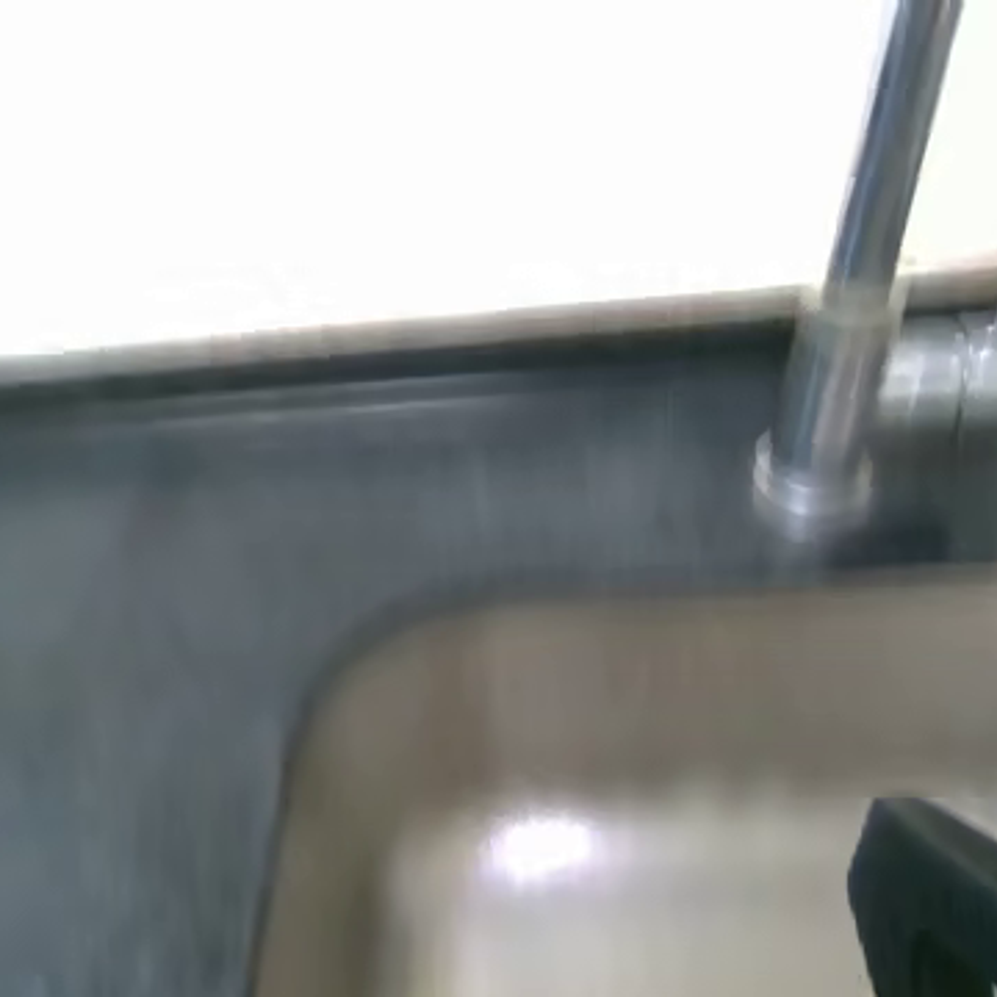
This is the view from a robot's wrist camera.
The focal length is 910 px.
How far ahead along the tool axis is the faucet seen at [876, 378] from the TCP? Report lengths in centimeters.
26.8 cm.

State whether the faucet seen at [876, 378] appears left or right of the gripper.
Right.

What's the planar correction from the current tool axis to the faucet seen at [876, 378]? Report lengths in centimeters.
Right by 17.5 cm, then down by 4.6 cm.

